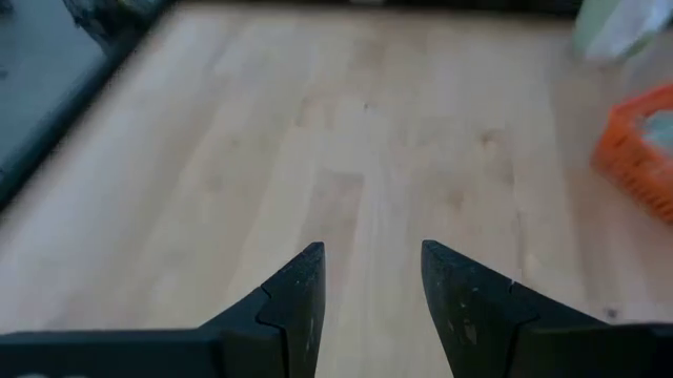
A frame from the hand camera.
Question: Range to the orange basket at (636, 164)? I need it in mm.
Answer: 283

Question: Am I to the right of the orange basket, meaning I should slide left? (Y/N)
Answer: N

